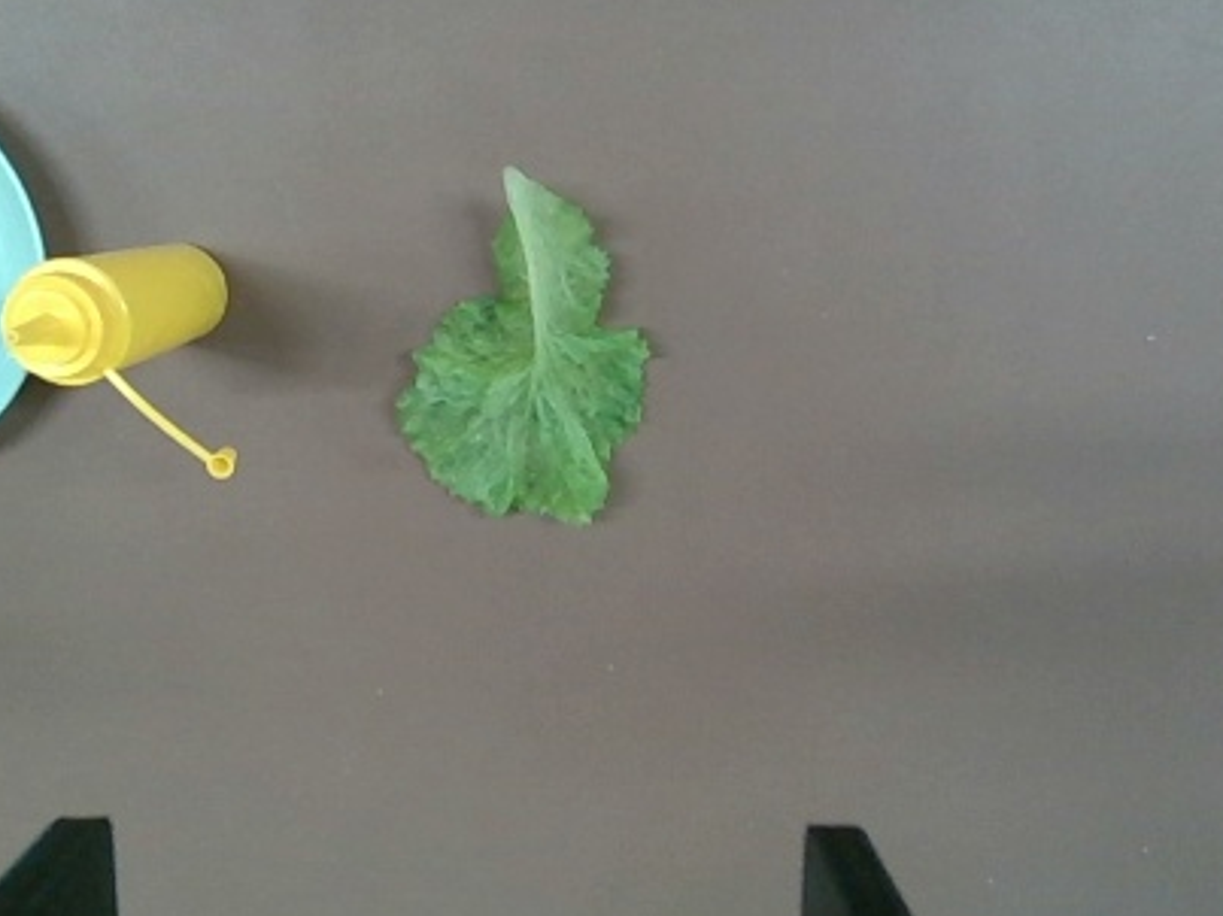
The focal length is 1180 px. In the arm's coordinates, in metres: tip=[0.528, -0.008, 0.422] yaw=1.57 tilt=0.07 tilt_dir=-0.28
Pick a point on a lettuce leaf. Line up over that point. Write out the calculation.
Lettuce leaf: at (523, 398)
Going straight down, the gripper lands at: (532, 396)
Error right in the image ≈ -0.004 m
Error up in the image ≈ -0.001 m
Image right, in the arm's axes = (cos(yaw), sin(yaw)) = (cos(1.57), sin(1.57)) = (0.001, 1.000)
Image up, in the arm's axes = (-sin(yaw), cos(yaw)) = (-1.000, 0.001)
Move = error right · image right + error up · image up = -0.004 · (0.001, 1.000) + (-0.001) · (-1.000, 0.001) = (0.001, -0.004) m
Target = tip + move = (0.528, -0.008) + (0.001, -0.004) = (0.529, -0.012) m
Length of the move = √(0.001² + (-0.004)²) = 0.004 m
Lined up already (within 0.02 m)? 0.004 < 0.02, so yes
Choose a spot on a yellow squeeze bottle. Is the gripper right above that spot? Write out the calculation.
Yellow squeeze bottle: at (86, 316)
Going straight down, the gripper lands at: (532, 396)
Error right in the image ≈ -0.159 m
Error up in the image ≈ 0.053 m
Image right, in the arm's axes = (cos(yaw), sin(yaw)) = (cos(1.57), sin(1.57)) = (0.001, 1.000)
Image up, in the arm's axes = (-sin(yaw), cos(yaw)) = (-1.000, 0.001)
Move = error right · image right + error up · image up = -0.159 · (0.001, 1.000) + 0.053 · (-1.000, 0.001) = (-0.053, -0.159) m
Target = tip + move = (0.528, -0.008) + (-0.053, -0.159) = (0.475, -0.167) m
Length of the move = √((-0.053)² + (-0.159)²) = 0.168 m
Lined up (within 0.02 m)? 0.168 ≥ 0.02, so no
